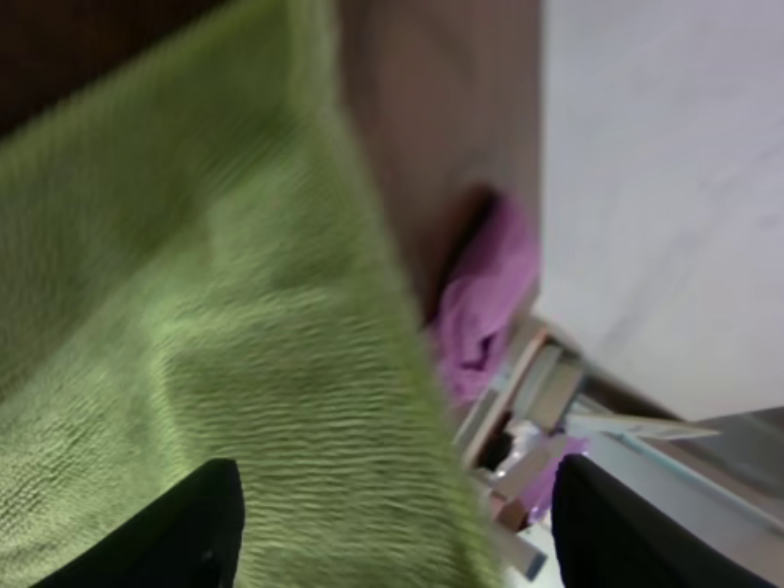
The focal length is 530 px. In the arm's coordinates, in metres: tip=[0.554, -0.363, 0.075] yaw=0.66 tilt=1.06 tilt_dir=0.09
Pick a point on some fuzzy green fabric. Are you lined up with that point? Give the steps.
Fuzzy green fabric: at (139, 309)
Going straight down, the gripper lands at: (113, 294)
Offset right in the image ≈ 0.002 m
Offset up in the image ≈ -0.008 m
Image right, in the arm's axes = (cos(yaw), sin(yaw)) = (cos(0.66), sin(0.66)) = (0.790, 0.613)
Image up, in the arm's axes = (-sin(yaw), cos(yaw)) = (-0.613, 0.790)
Move = offset right × image right + offset up × image up = 0.002 × (0.790, 0.613) + (-0.008) × (-0.613, 0.790) = (0.006, -0.005) m
Goal = tip + move = (0.554, -0.363) + (0.006, -0.005) = (0.560, -0.368) m
Distance to move = √(0.006² + (-0.005)²) = 0.008 m
Lined up (within 0.02 m)? 0.008 < 0.02, so yes
